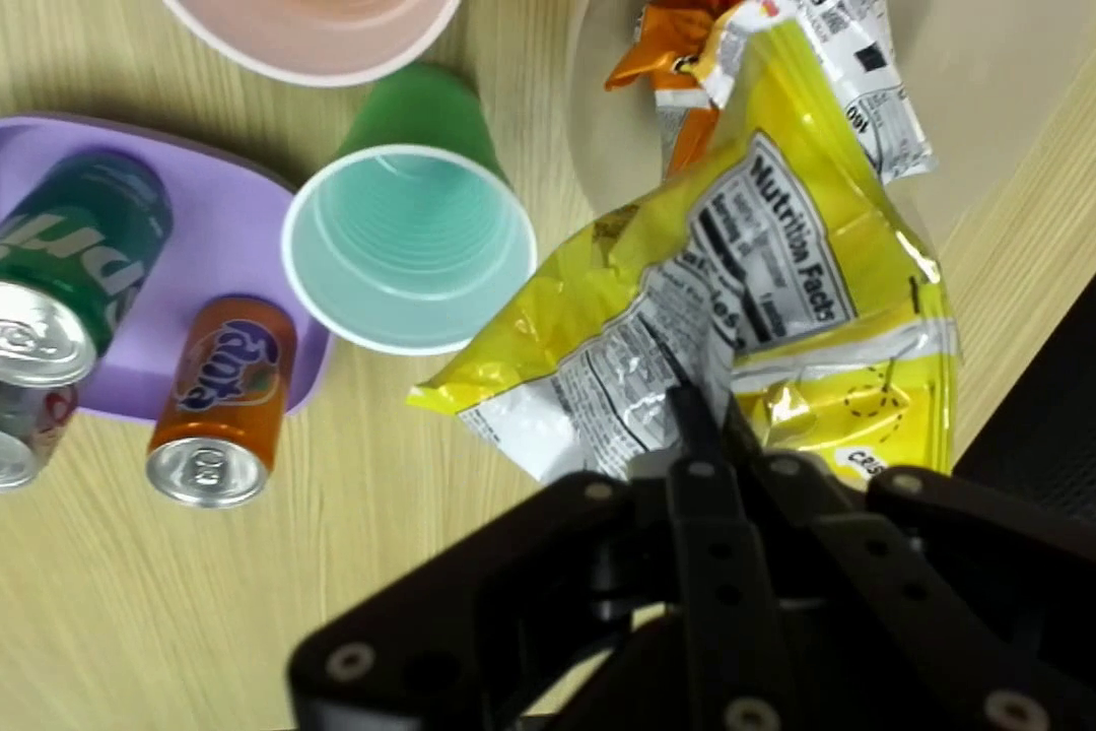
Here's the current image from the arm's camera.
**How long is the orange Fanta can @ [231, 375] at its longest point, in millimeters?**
It comes to about 119 mm.

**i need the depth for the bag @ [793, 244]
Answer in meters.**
Its depth is about 0.15 m.

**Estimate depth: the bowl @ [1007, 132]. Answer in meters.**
I'd estimate 0.33 m.

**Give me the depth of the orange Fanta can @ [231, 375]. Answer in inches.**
Roughly 15 in from the viewpoint.

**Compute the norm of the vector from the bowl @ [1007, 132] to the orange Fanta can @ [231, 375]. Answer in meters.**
approx 0.38 m

